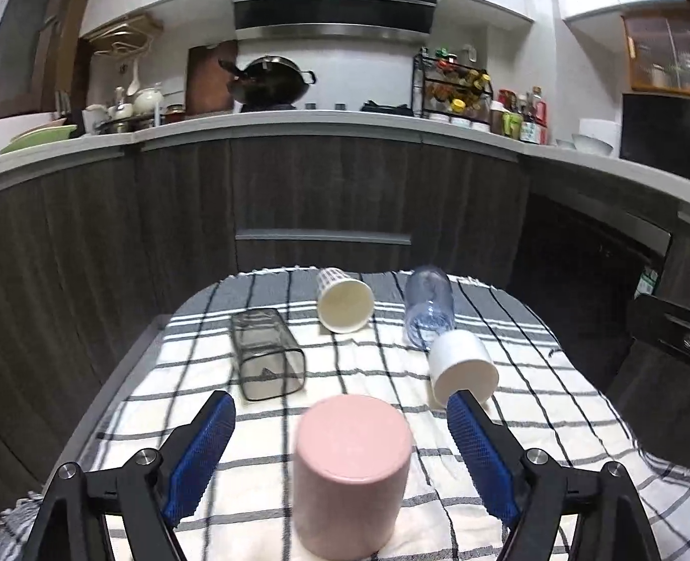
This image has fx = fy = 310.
From the viewpoint of this photo, the point at (322, 350) is 36.6cm away.
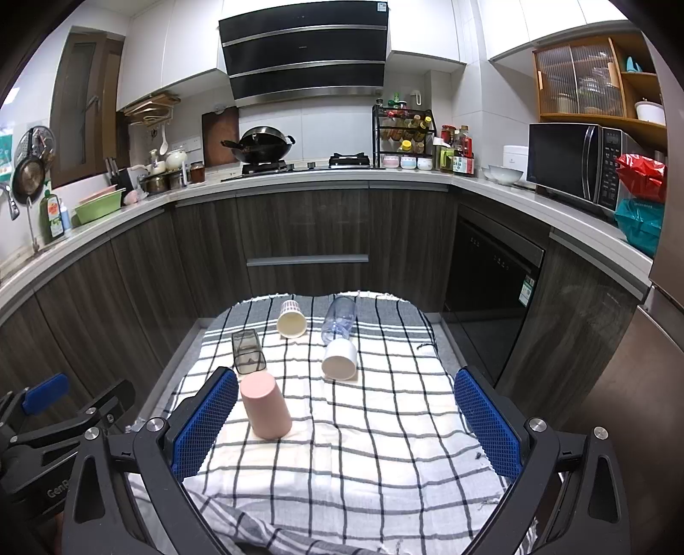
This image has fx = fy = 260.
From the viewpoint of this photo, the point at (361, 183) is 105.3cm away.
